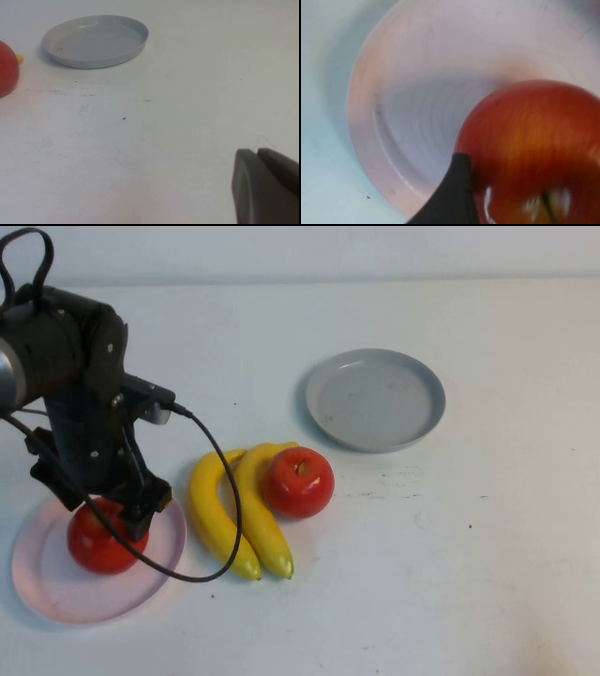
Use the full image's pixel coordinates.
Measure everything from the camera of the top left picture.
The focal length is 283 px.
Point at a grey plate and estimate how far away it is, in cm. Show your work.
Position in the image: (95, 39)
Opposite edges: (41, 45), (147, 39)
Apparent size = √((147 - 41)² + (45 - 39)²) = 106 px
Physical size ≈ 17.6 cm
Depth = focal length · physical size / apparent size = 283 · 17.6 / 106 = 47.0 cm
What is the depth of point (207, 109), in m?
0.355
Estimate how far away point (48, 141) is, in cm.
32.2
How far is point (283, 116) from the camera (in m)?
0.340
